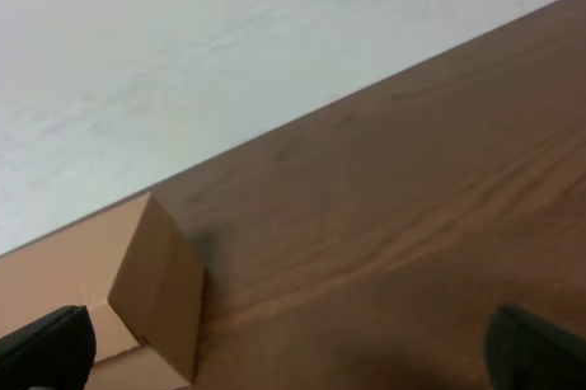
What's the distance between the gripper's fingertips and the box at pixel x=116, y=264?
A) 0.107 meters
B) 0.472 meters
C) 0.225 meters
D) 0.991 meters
C) 0.225 meters

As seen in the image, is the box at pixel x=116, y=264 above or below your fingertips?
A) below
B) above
B) above

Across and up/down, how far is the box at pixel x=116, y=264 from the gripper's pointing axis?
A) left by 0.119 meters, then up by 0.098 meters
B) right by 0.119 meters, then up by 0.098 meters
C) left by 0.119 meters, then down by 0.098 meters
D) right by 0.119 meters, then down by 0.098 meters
C) left by 0.119 meters, then down by 0.098 meters

